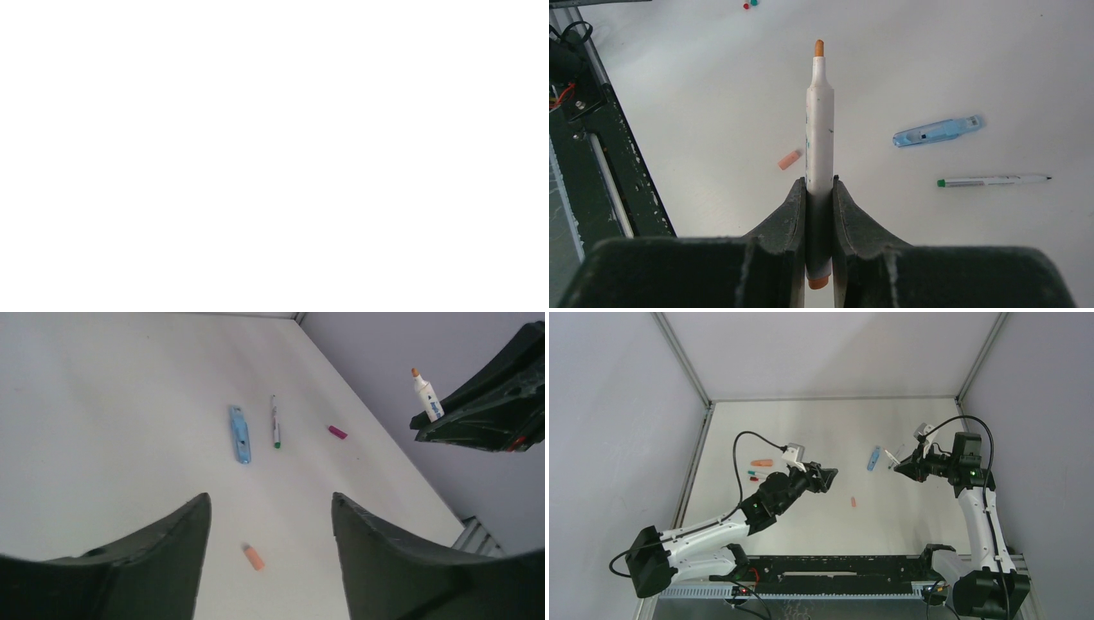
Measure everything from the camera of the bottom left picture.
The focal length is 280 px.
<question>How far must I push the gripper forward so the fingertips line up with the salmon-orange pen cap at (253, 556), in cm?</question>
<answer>The salmon-orange pen cap at (253, 556) is 5.9 cm ahead.</answer>
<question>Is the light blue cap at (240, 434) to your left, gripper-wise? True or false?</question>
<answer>true</answer>
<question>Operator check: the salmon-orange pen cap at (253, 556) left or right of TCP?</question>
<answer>Should be left.</answer>
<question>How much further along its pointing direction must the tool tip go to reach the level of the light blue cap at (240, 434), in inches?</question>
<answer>Around 10.0 in forward.</answer>
